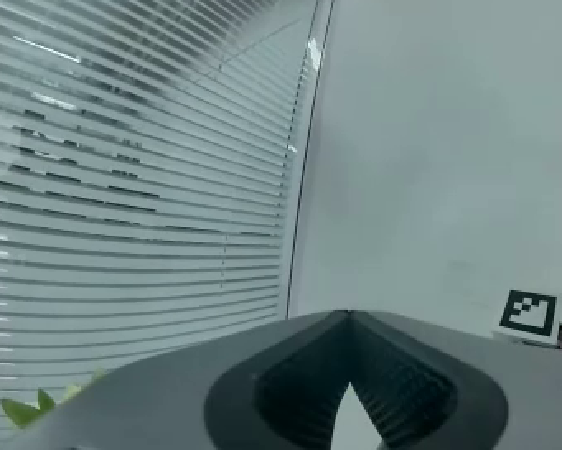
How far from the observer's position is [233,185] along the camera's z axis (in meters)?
0.498

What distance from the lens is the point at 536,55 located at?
0.317 metres

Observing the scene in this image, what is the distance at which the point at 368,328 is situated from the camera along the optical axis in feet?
0.295

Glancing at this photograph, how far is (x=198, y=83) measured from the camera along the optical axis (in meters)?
0.421

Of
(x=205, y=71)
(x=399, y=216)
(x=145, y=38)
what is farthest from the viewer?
(x=399, y=216)

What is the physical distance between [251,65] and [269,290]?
0.494 m

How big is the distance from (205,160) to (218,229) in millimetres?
129

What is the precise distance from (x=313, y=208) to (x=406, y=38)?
1.880 ft

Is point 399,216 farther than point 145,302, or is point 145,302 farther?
point 399,216

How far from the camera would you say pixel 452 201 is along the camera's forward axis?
464 millimetres

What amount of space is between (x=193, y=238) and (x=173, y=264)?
5.6cm

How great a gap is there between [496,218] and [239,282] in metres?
0.565

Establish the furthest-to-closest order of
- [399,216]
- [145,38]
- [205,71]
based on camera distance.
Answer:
[399,216], [205,71], [145,38]

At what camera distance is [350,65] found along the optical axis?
2.065 ft

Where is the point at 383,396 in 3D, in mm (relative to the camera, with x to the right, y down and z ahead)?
(34, 66, 81)

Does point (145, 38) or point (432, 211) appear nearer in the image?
point (145, 38)

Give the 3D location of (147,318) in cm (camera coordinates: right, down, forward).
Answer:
(-22.3, 15.5, 40.6)

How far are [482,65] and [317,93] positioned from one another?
0.456 m

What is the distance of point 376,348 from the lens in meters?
0.084

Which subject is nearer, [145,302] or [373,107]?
[145,302]

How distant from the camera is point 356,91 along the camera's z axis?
61.1 cm

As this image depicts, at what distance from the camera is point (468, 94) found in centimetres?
43.4

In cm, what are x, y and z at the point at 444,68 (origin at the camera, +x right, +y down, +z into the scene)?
(40.5, -40.9, 46.8)
